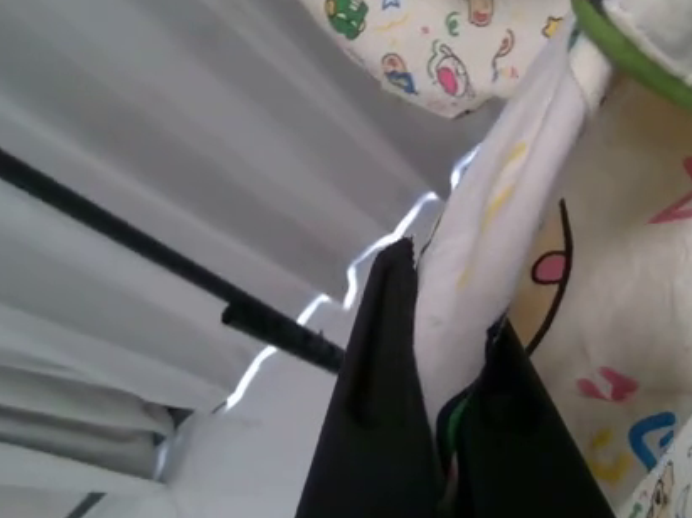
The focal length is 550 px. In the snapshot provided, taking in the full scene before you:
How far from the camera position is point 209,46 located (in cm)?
108.7

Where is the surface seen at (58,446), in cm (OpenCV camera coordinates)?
(-78.6, 51.7, 151.5)

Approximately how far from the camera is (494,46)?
0.554 metres

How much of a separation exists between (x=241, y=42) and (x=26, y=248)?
24.87 inches

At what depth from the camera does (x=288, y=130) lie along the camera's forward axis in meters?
1.269

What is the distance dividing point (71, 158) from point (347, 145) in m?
0.605

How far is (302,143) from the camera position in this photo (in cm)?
130.4

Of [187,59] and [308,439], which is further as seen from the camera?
[308,439]

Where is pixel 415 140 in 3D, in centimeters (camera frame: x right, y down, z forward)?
(18.2, -30.6, 141.8)

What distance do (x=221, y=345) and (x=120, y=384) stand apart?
28.4 centimetres

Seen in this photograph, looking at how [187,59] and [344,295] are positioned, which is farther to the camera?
[344,295]

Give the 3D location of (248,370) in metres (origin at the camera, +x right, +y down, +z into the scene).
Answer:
(-0.295, 0.345, 1.679)

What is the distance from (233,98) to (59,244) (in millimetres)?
497

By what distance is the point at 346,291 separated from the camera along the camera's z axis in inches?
63.21

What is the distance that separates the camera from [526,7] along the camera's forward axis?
1.709 ft

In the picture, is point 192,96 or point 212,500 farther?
point 212,500

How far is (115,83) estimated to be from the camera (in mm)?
1062

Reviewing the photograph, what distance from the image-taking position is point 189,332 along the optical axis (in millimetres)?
1523

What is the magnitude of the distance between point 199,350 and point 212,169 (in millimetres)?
567

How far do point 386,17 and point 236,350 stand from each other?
1235 millimetres

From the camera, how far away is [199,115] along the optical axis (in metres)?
1.169
